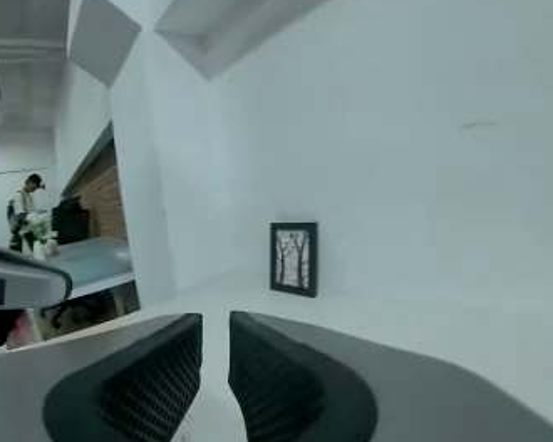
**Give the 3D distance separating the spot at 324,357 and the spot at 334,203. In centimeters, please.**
43.6

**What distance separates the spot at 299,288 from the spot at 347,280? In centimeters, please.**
10.2

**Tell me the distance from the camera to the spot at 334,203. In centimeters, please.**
49.6

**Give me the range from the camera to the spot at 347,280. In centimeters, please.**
50.9

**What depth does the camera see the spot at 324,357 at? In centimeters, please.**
7.7

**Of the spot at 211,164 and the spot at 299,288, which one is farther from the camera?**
spot at 211,164

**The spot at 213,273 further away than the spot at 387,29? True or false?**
True

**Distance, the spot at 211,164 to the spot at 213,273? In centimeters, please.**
29.7

